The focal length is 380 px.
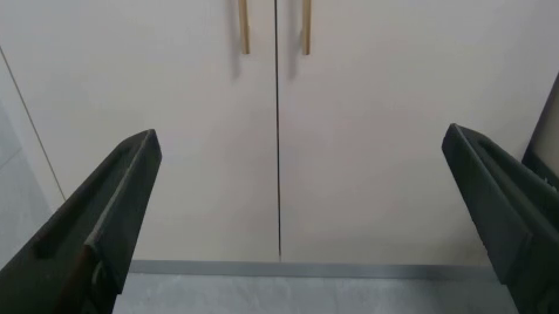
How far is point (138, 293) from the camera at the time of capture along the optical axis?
86.4 cm

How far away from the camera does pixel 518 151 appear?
62.7 cm

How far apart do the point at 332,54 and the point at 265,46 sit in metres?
0.094

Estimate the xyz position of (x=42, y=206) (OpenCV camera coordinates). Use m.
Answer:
(-0.431, 0.091, 0.686)

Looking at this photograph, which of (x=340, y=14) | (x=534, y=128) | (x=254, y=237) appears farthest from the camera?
(x=254, y=237)

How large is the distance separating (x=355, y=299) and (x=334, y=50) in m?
0.568

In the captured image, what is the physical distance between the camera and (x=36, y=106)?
58.2 cm

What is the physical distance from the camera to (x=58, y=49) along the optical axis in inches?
20.91

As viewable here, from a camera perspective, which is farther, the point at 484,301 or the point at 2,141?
the point at 484,301

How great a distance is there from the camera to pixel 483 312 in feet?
2.697

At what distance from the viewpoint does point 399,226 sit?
739 millimetres

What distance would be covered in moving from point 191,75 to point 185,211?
0.277 meters

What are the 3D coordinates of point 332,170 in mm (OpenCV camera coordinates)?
(89, 23, 657)

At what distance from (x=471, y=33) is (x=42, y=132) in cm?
66.1

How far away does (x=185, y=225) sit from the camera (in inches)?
29.02

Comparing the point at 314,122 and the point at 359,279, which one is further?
the point at 359,279

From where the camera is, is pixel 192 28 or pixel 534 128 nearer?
pixel 192 28

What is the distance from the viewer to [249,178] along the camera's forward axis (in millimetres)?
668

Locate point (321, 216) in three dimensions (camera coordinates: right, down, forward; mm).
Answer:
(78, 112, 723)

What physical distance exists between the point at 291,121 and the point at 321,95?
0.207 ft

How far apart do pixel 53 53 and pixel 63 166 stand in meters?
0.207

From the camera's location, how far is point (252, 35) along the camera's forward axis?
52.2cm

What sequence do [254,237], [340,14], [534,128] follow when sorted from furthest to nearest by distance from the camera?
[254,237]
[534,128]
[340,14]
